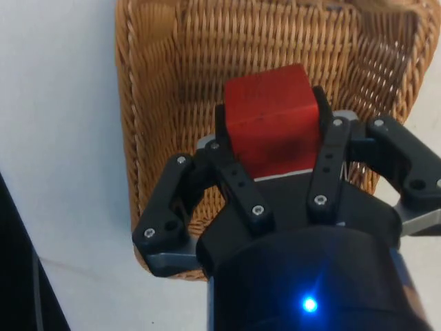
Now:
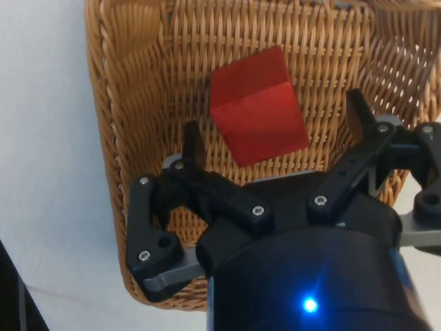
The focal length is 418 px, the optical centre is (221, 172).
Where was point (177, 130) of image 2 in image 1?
[186, 115]
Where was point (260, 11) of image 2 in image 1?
[262, 11]
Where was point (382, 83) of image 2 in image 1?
[367, 75]
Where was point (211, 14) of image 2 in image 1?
[219, 13]
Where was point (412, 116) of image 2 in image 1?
[392, 103]
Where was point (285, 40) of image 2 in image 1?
[283, 37]
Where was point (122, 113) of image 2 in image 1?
[141, 97]
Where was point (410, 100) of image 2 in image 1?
[390, 89]
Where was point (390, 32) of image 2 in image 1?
[374, 30]
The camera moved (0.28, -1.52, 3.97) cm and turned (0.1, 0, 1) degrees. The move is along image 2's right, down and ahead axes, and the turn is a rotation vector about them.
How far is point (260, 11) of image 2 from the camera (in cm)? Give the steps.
Same point in image 1: (262, 11)
Lens distortion: small
Corrected for the turn = (262, 11) rotated by (-0.1, 0, -1) degrees = (259, 11)
Shift in x = 259 − 260 = -1 px, too small to triangulate
Depth by eye ≈ 25.9 cm
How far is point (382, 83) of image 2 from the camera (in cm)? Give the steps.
Same point in image 1: (367, 75)
Lens distortion: small
Corrected for the turn = (367, 75) rotated by (-0.1, 0, -1) degrees = (365, 73)
Shift in x = 365 − 382 = -17 px
Pixels from centre = 365 − 221 = 144 px
Depth = (focal length × move right − pixels from centre × move ahead) ÷ shift = (418 × 0.28 − 144 × 3.97) ÷ (-17) = (117.04 − 571.68) ÷ (-17) = -454.64 ÷ (-17) = 26.7 cm
